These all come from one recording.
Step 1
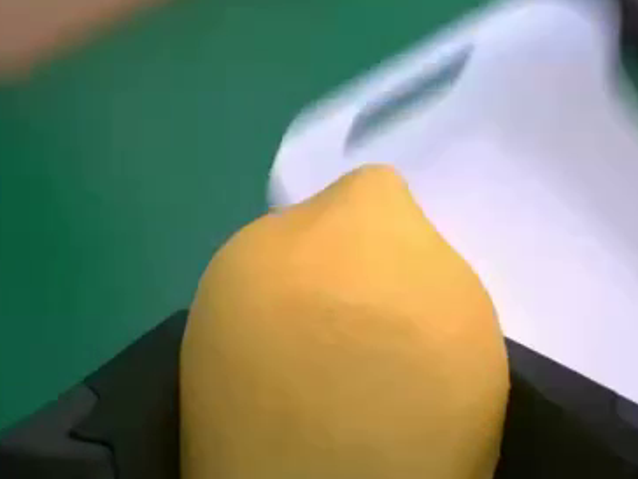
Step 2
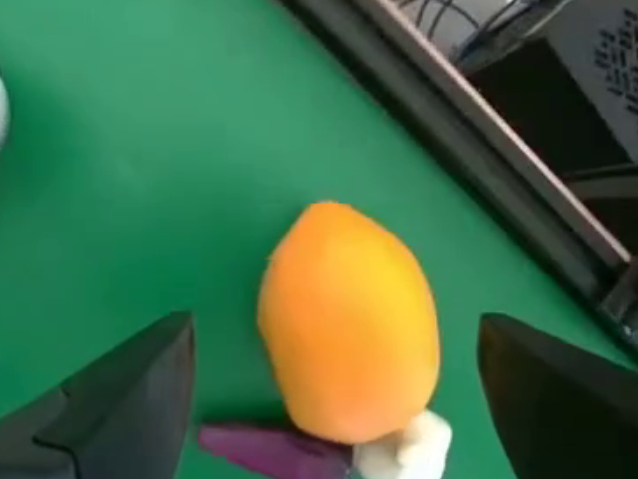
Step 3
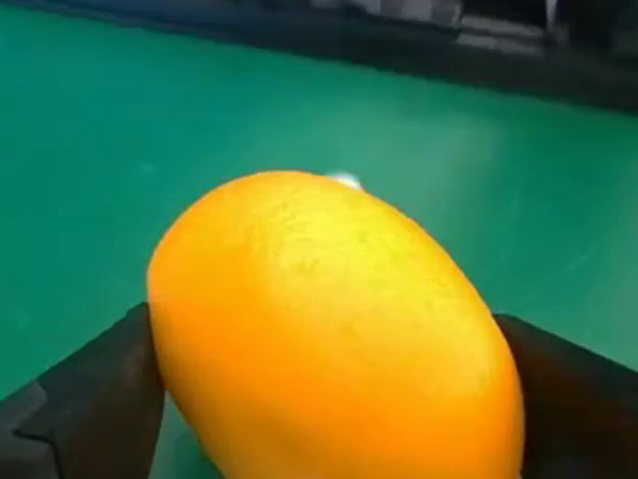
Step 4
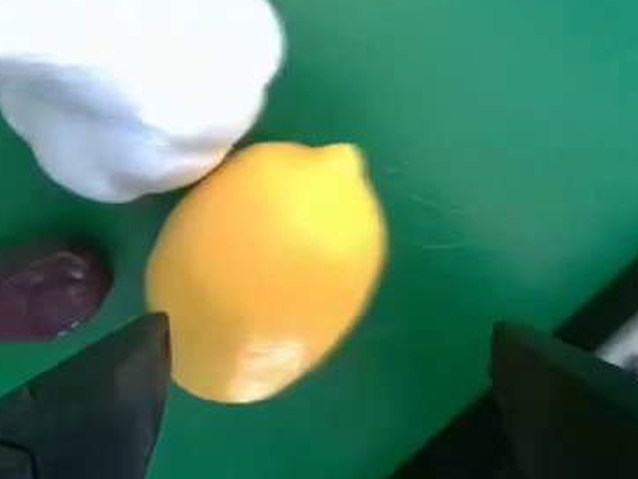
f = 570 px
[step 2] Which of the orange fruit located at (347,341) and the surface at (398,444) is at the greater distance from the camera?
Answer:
the surface at (398,444)
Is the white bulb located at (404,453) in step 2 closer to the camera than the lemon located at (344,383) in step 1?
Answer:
no
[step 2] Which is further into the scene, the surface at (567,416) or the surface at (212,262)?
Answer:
the surface at (212,262)
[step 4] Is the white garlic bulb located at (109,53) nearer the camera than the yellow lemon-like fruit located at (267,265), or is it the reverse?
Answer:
the white garlic bulb
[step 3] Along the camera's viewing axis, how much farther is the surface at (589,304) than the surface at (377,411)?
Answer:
8 centimetres
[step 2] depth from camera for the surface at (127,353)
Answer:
8 centimetres
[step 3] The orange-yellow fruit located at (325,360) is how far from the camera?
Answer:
8 centimetres
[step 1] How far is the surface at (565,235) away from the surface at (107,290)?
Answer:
20 centimetres
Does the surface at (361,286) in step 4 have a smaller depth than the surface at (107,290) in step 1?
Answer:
yes
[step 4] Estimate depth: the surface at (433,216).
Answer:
17 centimetres
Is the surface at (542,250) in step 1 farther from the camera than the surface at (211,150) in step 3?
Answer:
yes
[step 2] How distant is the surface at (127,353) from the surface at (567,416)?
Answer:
6 centimetres
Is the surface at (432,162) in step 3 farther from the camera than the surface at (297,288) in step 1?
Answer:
yes
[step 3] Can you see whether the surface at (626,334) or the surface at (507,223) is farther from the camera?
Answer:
the surface at (507,223)
